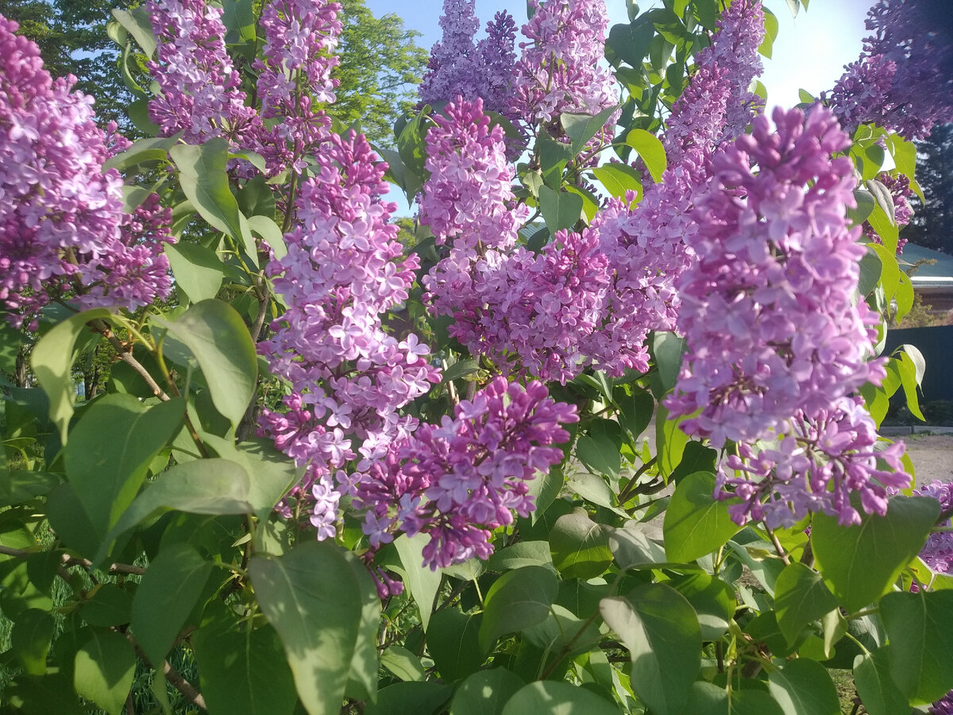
- the magenta lilac flower cluster at 781,326 width estimate: 67mm
- the magenta lilac flower cluster at 781,326 overall length: 145mm
- the magenta lilac flower cluster at 781,326 depth (from camera): 310mm
- depth of the green leaf at 189,495: 327mm
